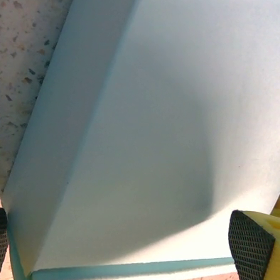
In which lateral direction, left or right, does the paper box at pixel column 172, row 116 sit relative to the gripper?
right

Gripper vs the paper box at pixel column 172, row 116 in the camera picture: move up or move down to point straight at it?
Up from the camera's view.

